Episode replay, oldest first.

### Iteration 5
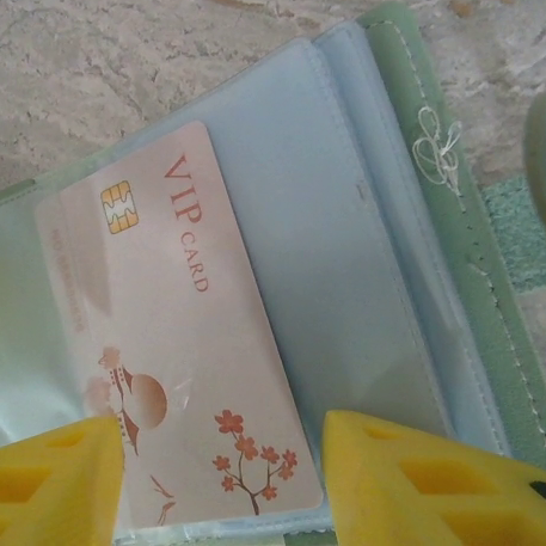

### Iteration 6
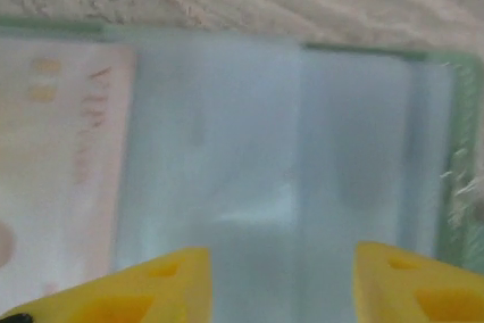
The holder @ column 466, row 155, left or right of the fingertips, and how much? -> The lateral shift required before the jaws line up with the holder @ column 466, row 155 is 0.047 meters to the right.
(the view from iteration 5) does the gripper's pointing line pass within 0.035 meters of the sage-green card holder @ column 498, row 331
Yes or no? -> No
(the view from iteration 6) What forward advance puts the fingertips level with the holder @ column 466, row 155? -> Measured along the approach axis, the fingertips are short of the holder @ column 466, row 155 by 0.026 meters.
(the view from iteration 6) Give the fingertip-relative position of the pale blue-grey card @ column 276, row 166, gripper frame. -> The move that takes the tool tip to the pale blue-grey card @ column 276, row 166, in its own frame, is 0.001 meters to the left, 0.006 meters up and 0.028 meters forward.
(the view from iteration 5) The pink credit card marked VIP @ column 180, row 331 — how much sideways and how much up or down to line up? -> Before approaching the pink credit card marked VIP @ column 180, row 331, the arm must first move 0.010 meters to the left and 0.011 meters up.
